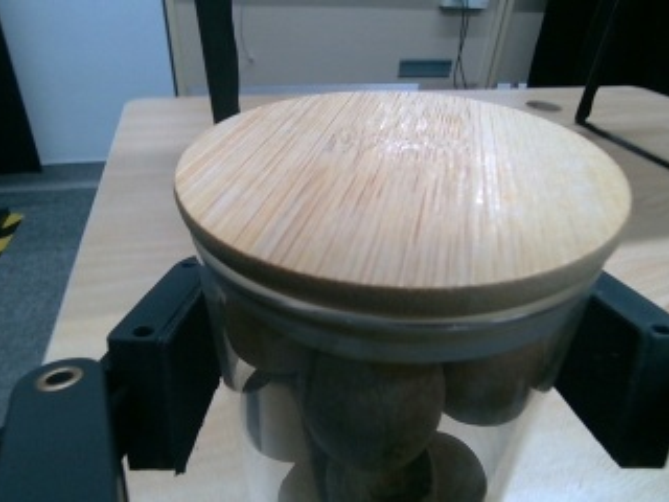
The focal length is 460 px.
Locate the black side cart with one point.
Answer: I don't see a black side cart.
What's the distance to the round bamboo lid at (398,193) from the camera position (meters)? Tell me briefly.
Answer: The round bamboo lid at (398,193) sits about 0.065 metres away.
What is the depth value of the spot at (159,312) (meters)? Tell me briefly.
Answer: 0.075 metres, roughly.
